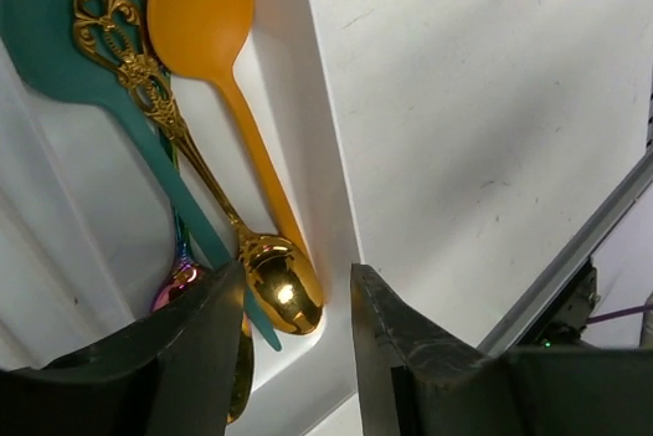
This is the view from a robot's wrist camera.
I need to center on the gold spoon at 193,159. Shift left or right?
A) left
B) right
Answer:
A
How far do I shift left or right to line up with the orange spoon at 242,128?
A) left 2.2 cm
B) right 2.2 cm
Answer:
A
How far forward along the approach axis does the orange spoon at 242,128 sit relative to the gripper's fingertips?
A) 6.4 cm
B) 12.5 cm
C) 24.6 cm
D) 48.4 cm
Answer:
A
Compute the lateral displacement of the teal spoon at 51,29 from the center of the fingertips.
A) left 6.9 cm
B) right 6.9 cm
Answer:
A
